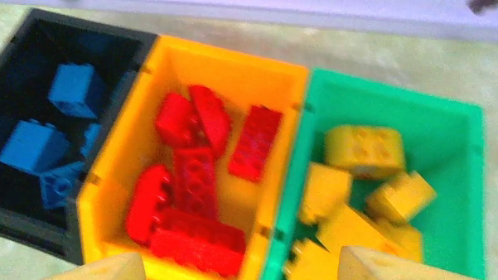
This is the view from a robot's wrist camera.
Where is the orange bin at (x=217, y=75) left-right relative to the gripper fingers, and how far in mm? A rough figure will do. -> Left 16 millimetres.
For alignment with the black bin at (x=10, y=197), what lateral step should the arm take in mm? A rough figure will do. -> Left 201 millimetres.
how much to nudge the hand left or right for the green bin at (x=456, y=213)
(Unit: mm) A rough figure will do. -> Right 139 millimetres.
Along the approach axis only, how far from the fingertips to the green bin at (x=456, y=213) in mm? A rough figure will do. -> 96 millimetres.
